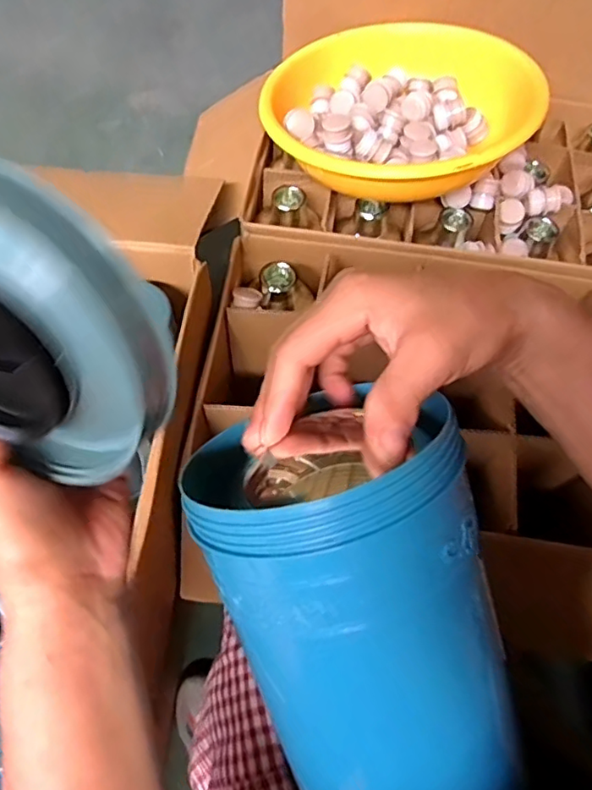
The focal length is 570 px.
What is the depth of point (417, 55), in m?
0.711
